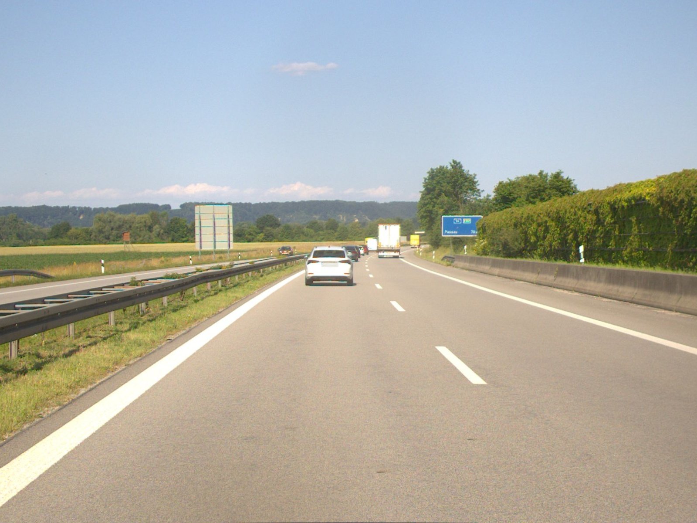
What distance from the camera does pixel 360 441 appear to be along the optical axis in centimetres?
1185

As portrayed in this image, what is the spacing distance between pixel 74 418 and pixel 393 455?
3.51 meters

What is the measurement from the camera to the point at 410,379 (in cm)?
1697

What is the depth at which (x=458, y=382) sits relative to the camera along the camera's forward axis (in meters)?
16.8

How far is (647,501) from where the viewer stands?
9116mm

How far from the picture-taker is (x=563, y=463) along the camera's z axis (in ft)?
34.8

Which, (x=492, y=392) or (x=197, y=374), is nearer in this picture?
(x=492, y=392)

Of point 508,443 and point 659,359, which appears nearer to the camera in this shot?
point 508,443

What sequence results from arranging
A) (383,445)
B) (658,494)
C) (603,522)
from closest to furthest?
(603,522), (658,494), (383,445)

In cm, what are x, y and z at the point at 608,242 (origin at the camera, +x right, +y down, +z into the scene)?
(992, -74, 5705)

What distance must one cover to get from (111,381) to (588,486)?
8.18 m

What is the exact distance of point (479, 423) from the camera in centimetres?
1289

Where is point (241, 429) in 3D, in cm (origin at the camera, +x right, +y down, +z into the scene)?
(-90, 140, 1254)

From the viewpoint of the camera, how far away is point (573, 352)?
21205 mm

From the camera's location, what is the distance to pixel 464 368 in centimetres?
1859

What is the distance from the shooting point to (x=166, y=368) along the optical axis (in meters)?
18.3

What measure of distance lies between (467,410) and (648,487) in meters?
4.28

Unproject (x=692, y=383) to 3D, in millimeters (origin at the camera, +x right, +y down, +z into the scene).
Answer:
(3842, 1348, 16663)

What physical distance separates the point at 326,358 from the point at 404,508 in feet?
35.7

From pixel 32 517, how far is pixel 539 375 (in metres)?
10.1

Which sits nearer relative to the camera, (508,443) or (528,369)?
(508,443)

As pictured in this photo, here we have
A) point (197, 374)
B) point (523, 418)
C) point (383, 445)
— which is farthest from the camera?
point (197, 374)

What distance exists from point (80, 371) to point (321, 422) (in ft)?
17.0
